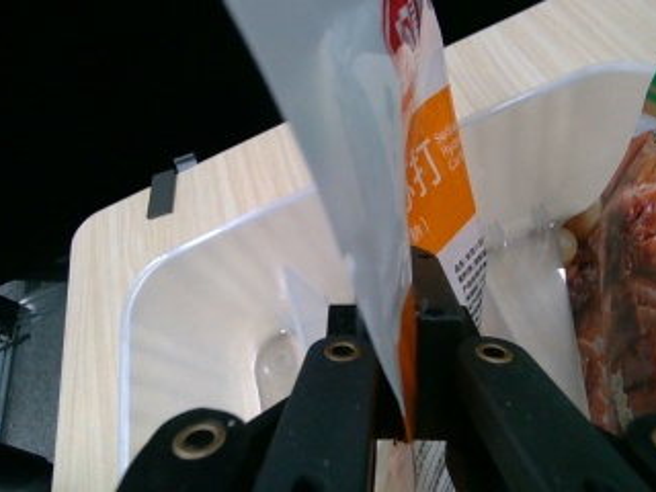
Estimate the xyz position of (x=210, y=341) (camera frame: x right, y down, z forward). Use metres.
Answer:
(-0.059, 0.048, 0.227)

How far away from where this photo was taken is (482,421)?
0.06m

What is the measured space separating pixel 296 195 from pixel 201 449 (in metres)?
0.14

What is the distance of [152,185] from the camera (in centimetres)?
37.0

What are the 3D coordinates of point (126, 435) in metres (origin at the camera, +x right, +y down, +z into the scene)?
(-0.072, 0.068, 0.163)

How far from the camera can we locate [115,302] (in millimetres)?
321

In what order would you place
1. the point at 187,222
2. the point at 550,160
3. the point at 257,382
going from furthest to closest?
1. the point at 187,222
2. the point at 257,382
3. the point at 550,160

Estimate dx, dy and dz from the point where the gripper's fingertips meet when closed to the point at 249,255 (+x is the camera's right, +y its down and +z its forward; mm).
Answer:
(-50, -2, 96)

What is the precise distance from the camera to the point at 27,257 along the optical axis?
109.1 cm

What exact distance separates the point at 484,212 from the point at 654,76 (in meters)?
0.09

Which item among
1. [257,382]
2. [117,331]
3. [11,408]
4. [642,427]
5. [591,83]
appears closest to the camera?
[642,427]

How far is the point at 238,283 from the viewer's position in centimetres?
22.1

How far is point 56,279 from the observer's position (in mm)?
1192

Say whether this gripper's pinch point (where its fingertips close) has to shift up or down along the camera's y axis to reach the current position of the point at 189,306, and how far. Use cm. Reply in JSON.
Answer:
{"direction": "down", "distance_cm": 2.2}

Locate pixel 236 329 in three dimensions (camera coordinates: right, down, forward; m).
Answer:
(-0.049, 0.045, 0.243)

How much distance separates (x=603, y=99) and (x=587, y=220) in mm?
70

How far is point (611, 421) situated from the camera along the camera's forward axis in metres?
0.16

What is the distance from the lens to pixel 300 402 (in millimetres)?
61

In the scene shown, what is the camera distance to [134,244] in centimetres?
34.4

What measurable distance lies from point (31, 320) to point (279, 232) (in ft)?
4.42

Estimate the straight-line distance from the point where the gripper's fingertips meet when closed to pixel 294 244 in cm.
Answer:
10.2

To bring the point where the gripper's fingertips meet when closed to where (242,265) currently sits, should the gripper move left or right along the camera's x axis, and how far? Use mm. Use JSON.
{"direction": "left", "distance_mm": 54}

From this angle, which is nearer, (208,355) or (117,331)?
(208,355)

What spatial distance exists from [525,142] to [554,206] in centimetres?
5.6

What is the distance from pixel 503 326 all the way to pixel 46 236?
1103 millimetres

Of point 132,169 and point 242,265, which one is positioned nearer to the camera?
point 242,265

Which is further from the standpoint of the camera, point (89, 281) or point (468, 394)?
point (89, 281)
